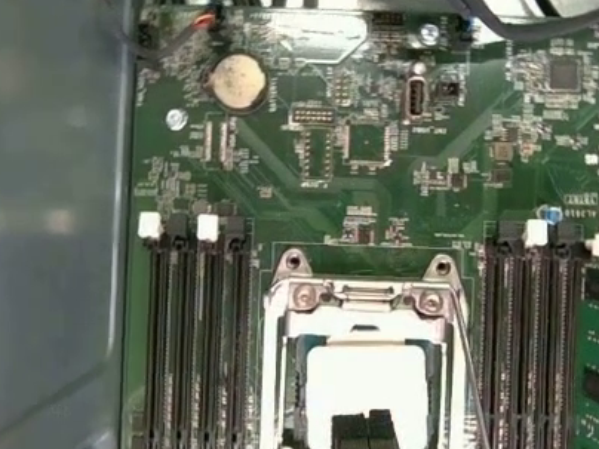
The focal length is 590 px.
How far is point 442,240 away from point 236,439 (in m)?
0.11

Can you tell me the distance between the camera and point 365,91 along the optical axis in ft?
0.72

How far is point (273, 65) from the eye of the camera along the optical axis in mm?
222

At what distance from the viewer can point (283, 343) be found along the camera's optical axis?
217mm

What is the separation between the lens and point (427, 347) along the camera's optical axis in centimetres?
21.4

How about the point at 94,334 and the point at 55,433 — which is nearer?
the point at 55,433

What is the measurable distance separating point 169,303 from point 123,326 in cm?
2.0

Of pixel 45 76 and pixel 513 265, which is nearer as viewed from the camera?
pixel 45 76

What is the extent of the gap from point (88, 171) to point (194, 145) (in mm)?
43

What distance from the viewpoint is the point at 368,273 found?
0.723 feet

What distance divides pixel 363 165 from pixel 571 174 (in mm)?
78

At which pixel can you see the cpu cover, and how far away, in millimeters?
[362, 298], 215 millimeters

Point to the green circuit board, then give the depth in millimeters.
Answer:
(350, 159), 221 millimeters

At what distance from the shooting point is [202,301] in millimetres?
223

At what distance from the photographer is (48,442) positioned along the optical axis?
175 mm

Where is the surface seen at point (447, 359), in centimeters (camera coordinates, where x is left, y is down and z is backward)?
(-5.5, 5.0, -21.7)

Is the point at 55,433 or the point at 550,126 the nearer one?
the point at 55,433

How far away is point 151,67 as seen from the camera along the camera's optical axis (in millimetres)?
224

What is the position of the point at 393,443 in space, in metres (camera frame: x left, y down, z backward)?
(-0.022, 0.050, -0.135)
